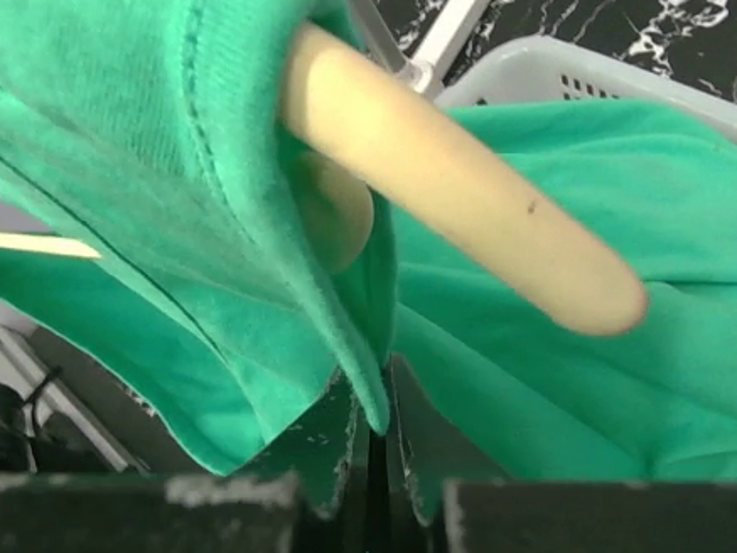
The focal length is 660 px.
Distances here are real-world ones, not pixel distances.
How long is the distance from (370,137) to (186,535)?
0.040 metres

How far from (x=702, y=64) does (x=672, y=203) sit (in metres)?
0.298

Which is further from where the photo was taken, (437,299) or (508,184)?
(437,299)

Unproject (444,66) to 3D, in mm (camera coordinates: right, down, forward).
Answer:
(71, -195, 612)

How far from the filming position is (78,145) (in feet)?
0.291

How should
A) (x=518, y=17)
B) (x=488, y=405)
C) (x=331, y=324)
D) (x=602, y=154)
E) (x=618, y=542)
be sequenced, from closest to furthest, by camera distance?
(x=618, y=542), (x=331, y=324), (x=488, y=405), (x=602, y=154), (x=518, y=17)

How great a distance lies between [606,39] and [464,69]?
0.128 meters

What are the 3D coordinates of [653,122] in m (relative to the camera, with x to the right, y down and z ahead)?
(0.125, -0.068, 0.285)

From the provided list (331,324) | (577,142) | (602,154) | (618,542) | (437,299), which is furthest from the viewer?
(577,142)

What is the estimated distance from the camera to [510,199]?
0.061 meters

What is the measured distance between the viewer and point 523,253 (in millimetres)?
62

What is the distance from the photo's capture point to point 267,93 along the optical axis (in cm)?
6.2

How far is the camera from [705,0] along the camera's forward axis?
0.508 meters

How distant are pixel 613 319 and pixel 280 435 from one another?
5.0 centimetres

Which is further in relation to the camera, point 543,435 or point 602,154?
point 602,154

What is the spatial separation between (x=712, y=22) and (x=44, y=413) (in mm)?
693

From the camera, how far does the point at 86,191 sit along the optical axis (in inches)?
4.09

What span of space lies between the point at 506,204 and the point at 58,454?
0.573 m

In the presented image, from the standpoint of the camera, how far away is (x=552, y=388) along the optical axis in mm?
222

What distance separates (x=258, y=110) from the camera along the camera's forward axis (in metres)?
0.063

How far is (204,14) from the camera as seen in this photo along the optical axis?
2.45 inches

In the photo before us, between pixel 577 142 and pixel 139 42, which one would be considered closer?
pixel 139 42

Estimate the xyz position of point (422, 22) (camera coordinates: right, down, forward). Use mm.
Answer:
(56, -260, 675)
